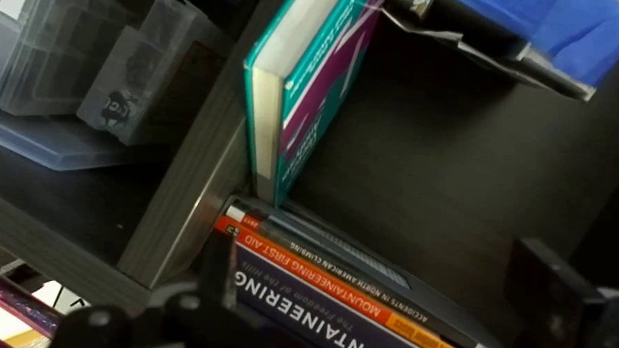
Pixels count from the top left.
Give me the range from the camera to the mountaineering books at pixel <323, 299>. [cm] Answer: Depth: 33.5cm.
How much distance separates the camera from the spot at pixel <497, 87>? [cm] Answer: It's about 59.9cm away.
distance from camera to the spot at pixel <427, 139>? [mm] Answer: About 599mm.
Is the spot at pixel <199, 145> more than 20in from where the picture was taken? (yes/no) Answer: No.
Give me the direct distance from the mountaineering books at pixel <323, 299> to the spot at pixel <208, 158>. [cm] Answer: They're about 12.5cm apart.
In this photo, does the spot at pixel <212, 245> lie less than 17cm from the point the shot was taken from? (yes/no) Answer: No.
